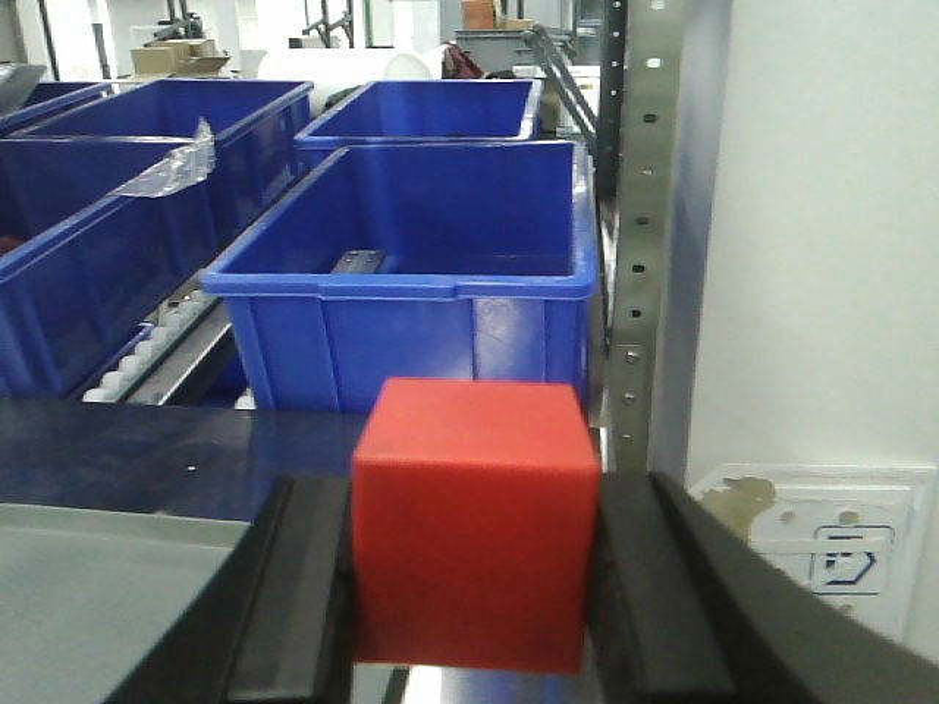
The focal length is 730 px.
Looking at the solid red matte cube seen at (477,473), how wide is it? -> About 3.2cm
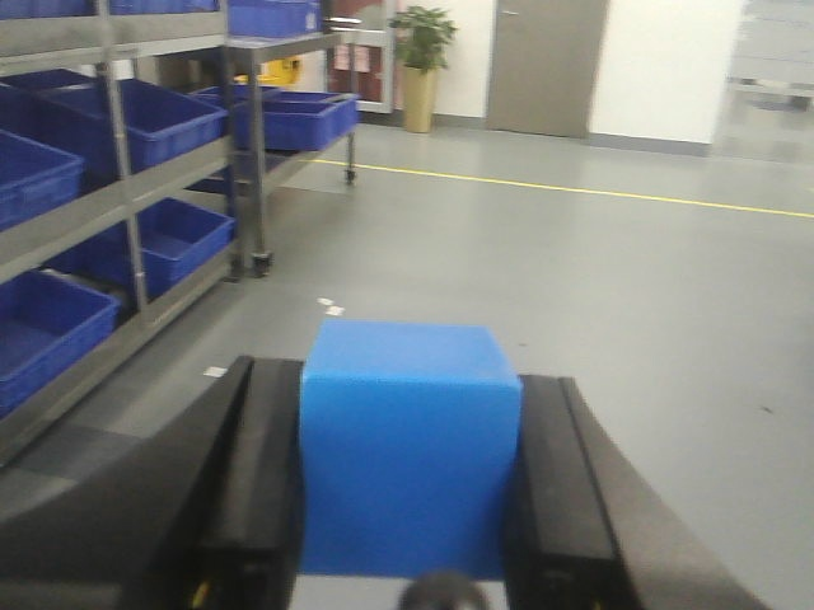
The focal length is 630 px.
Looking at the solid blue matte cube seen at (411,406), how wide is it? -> About 3.2cm
